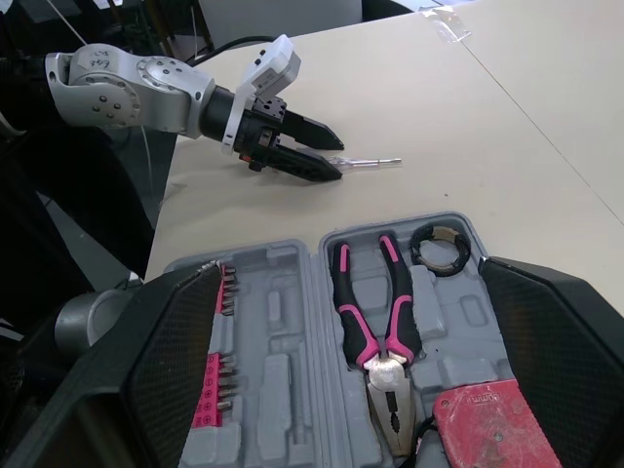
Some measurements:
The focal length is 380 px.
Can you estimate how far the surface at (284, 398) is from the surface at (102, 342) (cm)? 19.0 cm
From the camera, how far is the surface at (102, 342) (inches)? 2.4 in
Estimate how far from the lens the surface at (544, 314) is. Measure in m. 0.072 m
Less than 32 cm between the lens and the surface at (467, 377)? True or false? true
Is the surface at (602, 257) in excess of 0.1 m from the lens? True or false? true
